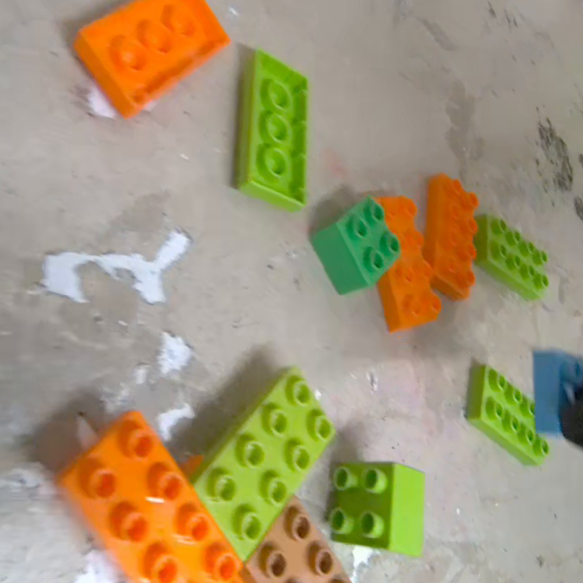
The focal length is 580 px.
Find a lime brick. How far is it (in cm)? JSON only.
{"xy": [379, 490], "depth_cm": 23.2}
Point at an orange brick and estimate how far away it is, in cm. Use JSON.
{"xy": [143, 48], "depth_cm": 22.1}
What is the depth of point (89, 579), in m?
0.186
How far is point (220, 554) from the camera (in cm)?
18.8
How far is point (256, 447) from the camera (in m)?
0.208
